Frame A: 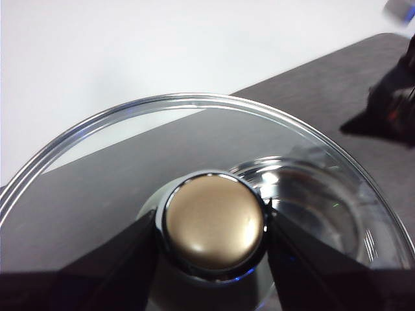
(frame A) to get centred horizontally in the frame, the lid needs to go right.
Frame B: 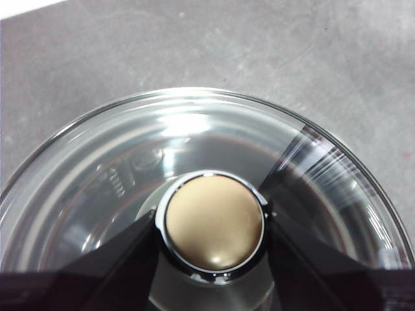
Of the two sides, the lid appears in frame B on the left.
